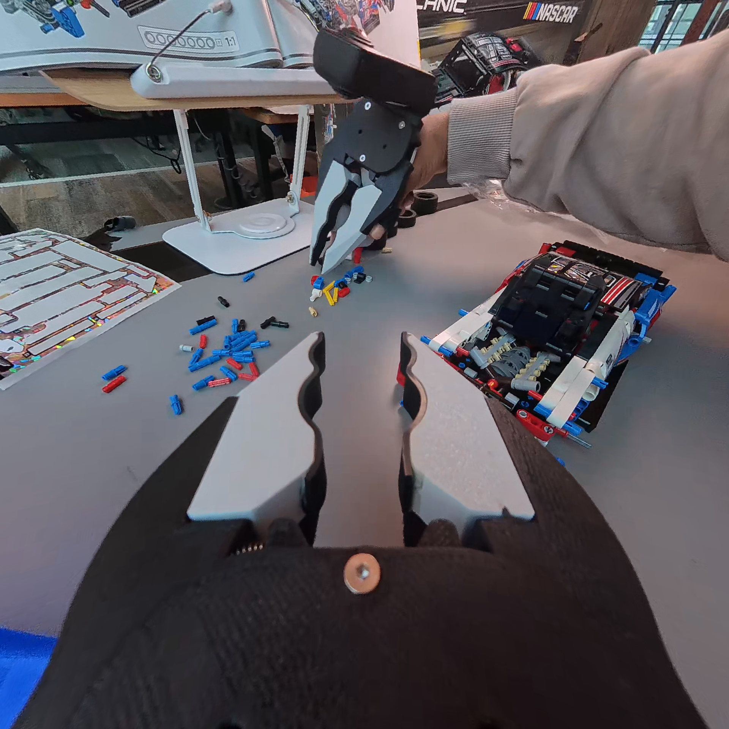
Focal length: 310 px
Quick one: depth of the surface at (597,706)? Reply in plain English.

The distance from the camera to the surface at (597,706) comes out to 0.038 m.

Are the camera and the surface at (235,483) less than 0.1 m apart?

yes

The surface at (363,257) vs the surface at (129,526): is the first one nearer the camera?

no

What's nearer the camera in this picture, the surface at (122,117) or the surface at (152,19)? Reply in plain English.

Measured from the camera, the closer of the surface at (122,117) and the surface at (152,19) is the surface at (152,19).

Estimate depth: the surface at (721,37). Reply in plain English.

The depth at the surface at (721,37) is 0.215 m.

